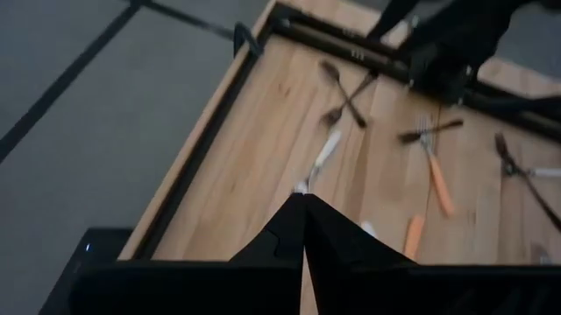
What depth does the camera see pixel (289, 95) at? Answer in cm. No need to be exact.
55 cm

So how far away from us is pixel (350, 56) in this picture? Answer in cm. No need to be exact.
60 cm

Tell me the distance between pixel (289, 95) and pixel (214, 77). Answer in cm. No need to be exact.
113 cm

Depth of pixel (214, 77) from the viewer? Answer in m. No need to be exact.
1.56 m

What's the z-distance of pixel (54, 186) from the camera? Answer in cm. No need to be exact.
121 cm

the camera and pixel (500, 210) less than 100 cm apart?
yes

